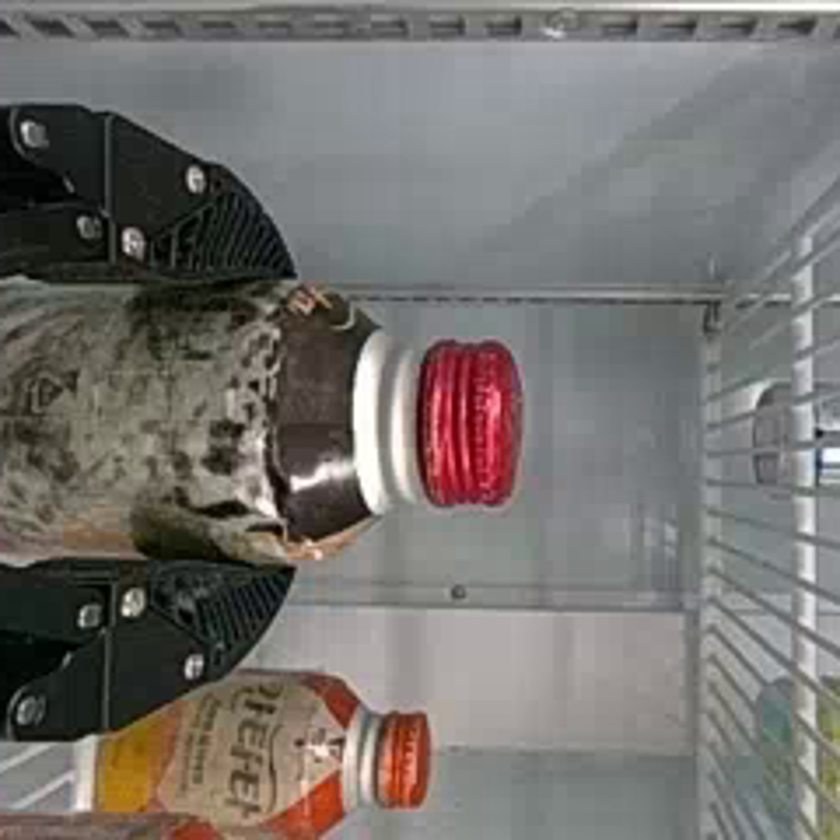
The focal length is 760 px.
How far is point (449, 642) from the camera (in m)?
0.46
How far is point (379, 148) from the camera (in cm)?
25.5
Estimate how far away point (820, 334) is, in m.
0.45
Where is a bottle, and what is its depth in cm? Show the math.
Position in the image: (264, 757)
Edge pixels: (99, 756), (428, 756)
Apparent span = 428 − 99 = 329 px
Actual span ≈ 12.9 cm
Depth = focal length × actual span ÷ apparent span = 760 × 12.9 ÷ 329 = 29.8 cm
